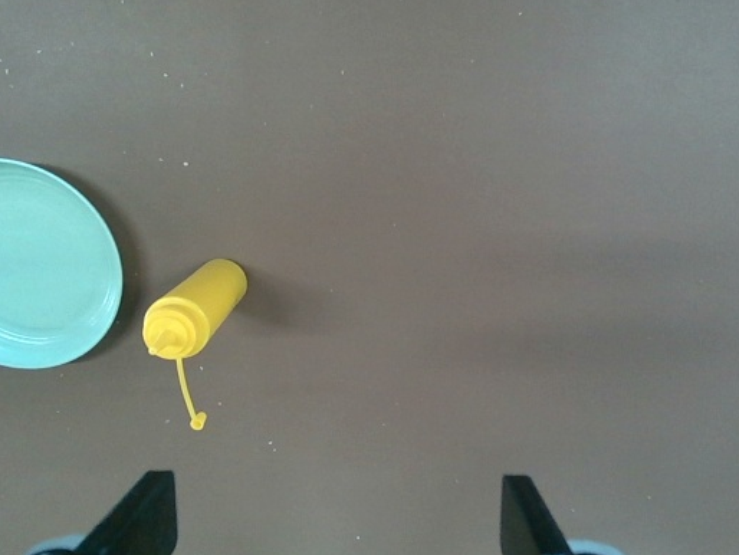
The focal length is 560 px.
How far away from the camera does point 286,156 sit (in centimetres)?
50.7

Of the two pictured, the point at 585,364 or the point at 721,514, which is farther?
the point at 721,514

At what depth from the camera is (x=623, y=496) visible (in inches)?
23.63

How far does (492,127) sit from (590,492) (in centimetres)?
40.6

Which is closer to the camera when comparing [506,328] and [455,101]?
[455,101]

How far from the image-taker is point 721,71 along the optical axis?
48.6cm

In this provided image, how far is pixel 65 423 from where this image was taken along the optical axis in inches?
22.86

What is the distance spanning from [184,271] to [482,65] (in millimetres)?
333

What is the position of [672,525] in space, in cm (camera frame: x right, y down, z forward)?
(34.1, 27.9, 61.0)

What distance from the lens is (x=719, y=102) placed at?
493mm

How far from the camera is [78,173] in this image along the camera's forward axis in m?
0.51

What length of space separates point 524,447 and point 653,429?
13.8cm

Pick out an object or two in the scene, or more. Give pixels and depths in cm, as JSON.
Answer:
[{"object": "empty pale green plate", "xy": [15, 260], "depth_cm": 53.1}, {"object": "yellow squeeze bottle", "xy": [197, 306], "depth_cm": 41.0}]

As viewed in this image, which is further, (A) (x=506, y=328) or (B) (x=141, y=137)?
(A) (x=506, y=328)

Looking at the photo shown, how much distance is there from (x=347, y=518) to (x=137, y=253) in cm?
35.7

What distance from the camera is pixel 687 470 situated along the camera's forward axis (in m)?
0.59

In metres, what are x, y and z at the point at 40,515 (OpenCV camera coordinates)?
(-0.361, 0.262, 0.610)

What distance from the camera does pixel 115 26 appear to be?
48.0cm
